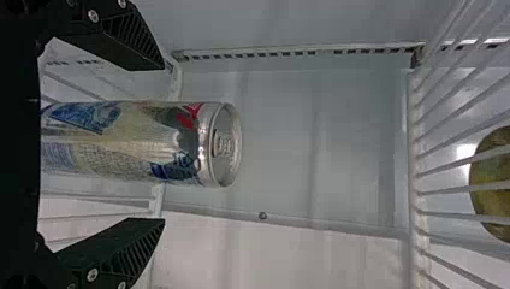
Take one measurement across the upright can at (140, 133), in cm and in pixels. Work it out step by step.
True span ≈ 4.9 cm
Endpoints: (140, 180), (141, 100)
Span in the image = √((141 − 140)² + (180 − 100)²) = 80 px
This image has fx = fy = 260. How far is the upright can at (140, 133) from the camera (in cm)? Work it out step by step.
Distance from the camera = focal length × true span ÷ span in the image = 260 × 4.9 ÷ 80 = 15.9 cm
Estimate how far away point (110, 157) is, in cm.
15.2
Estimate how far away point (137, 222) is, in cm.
16.2
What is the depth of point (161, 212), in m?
0.31
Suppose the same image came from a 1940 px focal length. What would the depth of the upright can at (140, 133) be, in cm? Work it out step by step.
Distance from the camera = focal length × true span ÷ span in the image = 1940 × 4.9 ÷ 80 = 118.8 cm
